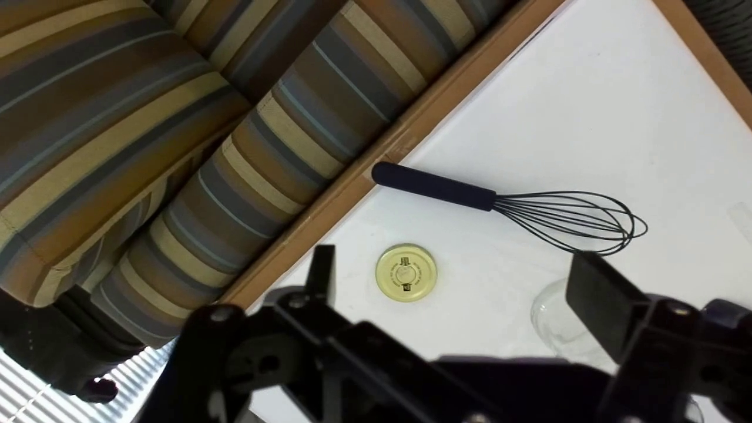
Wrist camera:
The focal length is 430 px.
the lid grip opening (centimeters): 6
